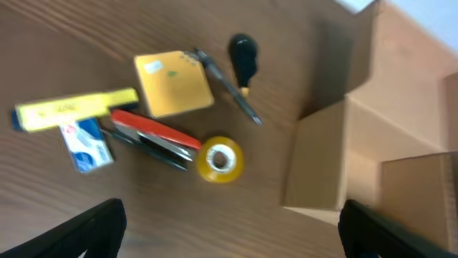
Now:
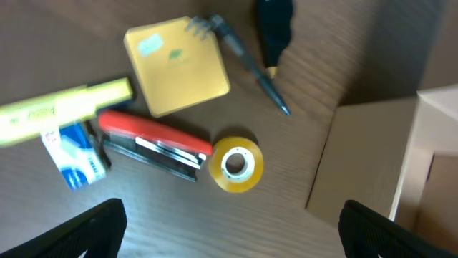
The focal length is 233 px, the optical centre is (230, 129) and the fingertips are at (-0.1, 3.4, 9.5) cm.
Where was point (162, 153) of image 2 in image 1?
[161, 145]
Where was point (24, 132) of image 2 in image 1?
[47, 123]
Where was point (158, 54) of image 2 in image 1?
[159, 73]
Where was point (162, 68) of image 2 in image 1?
[161, 83]
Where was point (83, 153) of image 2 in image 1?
[94, 143]
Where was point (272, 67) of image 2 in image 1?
[244, 88]
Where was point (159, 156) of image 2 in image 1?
[158, 148]
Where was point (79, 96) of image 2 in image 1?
[96, 97]
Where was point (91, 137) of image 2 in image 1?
[101, 131]
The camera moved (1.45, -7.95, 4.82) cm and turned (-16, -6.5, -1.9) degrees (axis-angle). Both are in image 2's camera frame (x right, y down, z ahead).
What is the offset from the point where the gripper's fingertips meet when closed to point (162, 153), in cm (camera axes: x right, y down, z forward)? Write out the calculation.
In image 1: (161, 145)
Lens distortion: small
With the camera's turn undone = (161, 145) rotated by (16, 6.5, 1.9) degrees = (189, 78)
Parallax in y = 78 - 153 = -75 px
Pixels from centre = 78 - 129 = -51 px
Depth = (focal length * move down - pixels from centre * move ahead) / parallax = (233 * (-7.95) - (-51) * 4.82) / (-75) = (-1852.35 - (-245.82)) / (-75) = -1606.53 / (-75) = 21.4 cm
Right of the camera = (x - centre x) * depth / focal length = (162 - 230) * 21.4 / 233 = -6.2 cm
Down from the camera = (y - centre y) * depth / focal length = (153 - 129) * 21.4 / 233 = 2.2 cm
From the fingertips = (right, down, depth) - fingertips = (-6.2, 2.2, 21.4) - (-0.1, 3.4, 9.5) = (-6.1, -1.2, 11.9) cm
Between the fingers? no
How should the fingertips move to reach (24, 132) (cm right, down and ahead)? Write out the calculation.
In image 1: (47, 123)
Lens distortion: small
With the camera's turn undone = (47, 123) rotated by (16, 6.5, 1.9) degrees = (80, 53)
Parallax in y = 53 - 132 = -79 px
Pixels from centre = 53 - 129 = -76 px
Depth = (focal length * move down - pixels from centre * move ahead) / parallax = (233 * (-7.95) - (-76) * 4.82) / (-79) = (-1852.35 - (-366.32)) / (-79) = -1486.03 / (-79) = 18.8 cm
Right of the camera: about -16.9 cm
Down from the camera: about 0.3 cm
From the fingertips = (right, down, depth) - fingertips = (-16.9, 0.3, 18.8) - (-0.1, 3.4, 9.5) = (-16.8, -3.1, 9.3) cm
Between the fingers? no
